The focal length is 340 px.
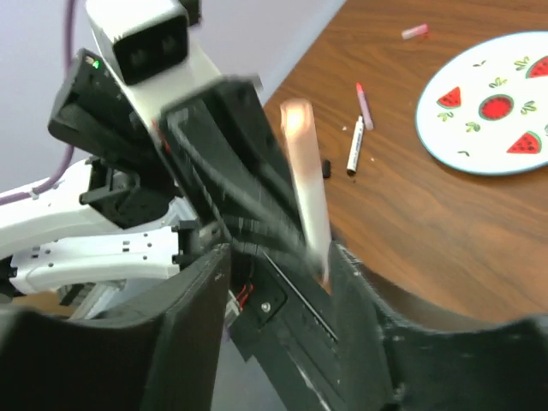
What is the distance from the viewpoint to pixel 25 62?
500 mm

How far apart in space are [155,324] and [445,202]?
0.434m

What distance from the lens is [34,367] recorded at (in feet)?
0.122

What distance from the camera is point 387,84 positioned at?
0.553 meters

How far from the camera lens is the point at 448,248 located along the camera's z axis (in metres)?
0.407

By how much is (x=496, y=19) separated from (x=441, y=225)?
32.4 cm

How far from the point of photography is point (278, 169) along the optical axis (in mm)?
204

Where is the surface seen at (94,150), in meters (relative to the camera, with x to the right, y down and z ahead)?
(-0.146, -0.048, 0.263)

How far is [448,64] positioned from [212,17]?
0.412 metres

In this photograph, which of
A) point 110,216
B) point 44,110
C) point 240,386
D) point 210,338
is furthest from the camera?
point 44,110

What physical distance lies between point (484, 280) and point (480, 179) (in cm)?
12.6

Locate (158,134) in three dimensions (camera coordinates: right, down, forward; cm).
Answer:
(-7.1, -4.4, 19.6)

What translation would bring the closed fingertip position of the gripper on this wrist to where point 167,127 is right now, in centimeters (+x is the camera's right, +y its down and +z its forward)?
(-6.3, -6.5, 4.0)

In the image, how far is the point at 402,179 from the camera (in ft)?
1.561

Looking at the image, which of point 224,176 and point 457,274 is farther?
point 457,274

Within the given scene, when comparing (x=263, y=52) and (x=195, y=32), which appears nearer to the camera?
(x=195, y=32)

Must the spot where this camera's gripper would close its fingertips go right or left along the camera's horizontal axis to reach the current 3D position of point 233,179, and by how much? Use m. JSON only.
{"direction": "left", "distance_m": 0.026}

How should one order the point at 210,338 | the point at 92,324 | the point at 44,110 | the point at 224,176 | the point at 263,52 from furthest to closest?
the point at 263,52 > the point at 44,110 > the point at 224,176 > the point at 210,338 > the point at 92,324

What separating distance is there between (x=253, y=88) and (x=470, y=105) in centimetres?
37.2

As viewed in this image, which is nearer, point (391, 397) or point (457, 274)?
point (391, 397)

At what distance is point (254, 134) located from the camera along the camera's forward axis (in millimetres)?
204

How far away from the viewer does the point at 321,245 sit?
7.19 inches

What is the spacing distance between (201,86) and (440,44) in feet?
1.553

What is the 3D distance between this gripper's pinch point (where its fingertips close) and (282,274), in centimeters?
38.8

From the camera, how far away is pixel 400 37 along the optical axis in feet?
1.888

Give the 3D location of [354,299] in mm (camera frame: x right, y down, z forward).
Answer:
(20, 24, 92)

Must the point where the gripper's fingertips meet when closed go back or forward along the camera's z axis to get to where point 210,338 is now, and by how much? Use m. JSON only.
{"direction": "back", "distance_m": 0.042}
